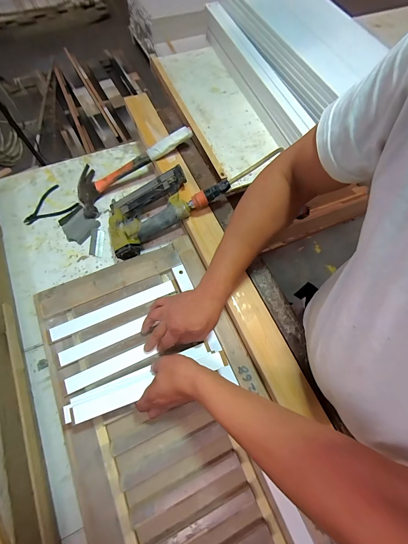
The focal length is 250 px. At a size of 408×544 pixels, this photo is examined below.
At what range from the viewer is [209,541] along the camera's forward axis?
1.151 ft

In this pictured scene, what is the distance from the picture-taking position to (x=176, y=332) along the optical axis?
381 millimetres

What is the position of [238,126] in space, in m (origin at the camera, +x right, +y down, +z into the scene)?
(0.097, -0.410, 0.711)

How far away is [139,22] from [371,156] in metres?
2.209

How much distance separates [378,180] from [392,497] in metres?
0.258

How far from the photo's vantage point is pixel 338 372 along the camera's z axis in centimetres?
30.5

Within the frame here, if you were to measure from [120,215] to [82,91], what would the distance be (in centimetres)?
162.5

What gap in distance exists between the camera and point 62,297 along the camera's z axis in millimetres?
468

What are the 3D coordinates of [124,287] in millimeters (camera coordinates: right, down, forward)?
(-151, 29, 480)

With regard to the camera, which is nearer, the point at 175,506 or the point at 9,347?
the point at 175,506

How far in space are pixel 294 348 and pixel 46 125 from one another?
1.973 metres

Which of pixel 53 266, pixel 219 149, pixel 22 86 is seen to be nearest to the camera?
pixel 53 266

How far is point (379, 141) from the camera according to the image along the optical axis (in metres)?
0.223

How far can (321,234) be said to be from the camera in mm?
1474

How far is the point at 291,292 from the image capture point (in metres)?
1.302

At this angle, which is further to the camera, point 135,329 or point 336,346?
point 135,329

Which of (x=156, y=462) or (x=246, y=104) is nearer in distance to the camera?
(x=156, y=462)

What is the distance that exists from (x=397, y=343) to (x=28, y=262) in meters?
0.620

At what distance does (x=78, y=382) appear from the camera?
1.364 ft

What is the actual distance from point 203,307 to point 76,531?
0.375 metres

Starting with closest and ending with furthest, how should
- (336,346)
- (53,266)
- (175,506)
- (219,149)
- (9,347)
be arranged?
(336,346), (175,506), (9,347), (53,266), (219,149)

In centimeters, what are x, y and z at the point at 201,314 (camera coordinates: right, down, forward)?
(-0.4, 6.4, 38.2)

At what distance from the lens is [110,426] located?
400mm
